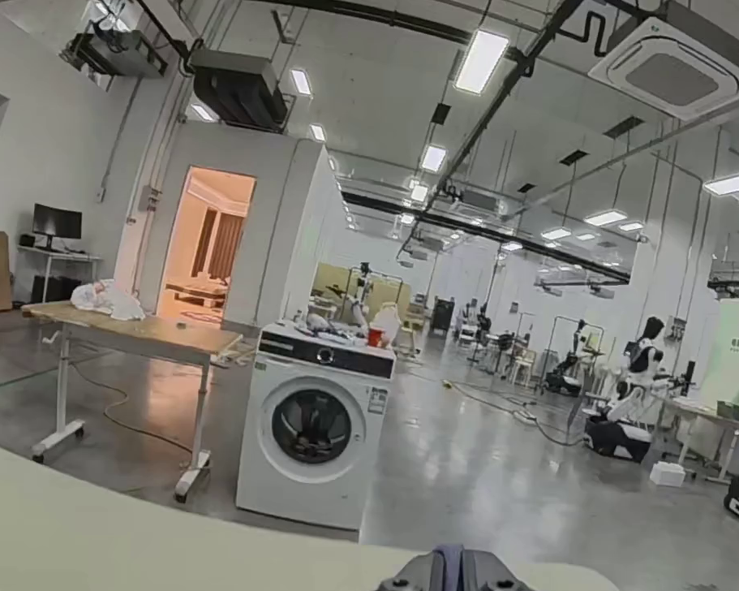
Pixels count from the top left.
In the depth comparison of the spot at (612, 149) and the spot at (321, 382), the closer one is the spot at (321, 382).
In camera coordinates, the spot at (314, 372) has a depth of 1.9 meters.
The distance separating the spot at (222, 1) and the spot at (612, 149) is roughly 7.5 meters.
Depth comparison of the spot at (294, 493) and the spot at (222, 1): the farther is the spot at (222, 1).
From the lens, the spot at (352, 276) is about 8.1 meters away.
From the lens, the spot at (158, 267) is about 6.8 meters away.
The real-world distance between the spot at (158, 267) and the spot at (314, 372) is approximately 5.8 meters.
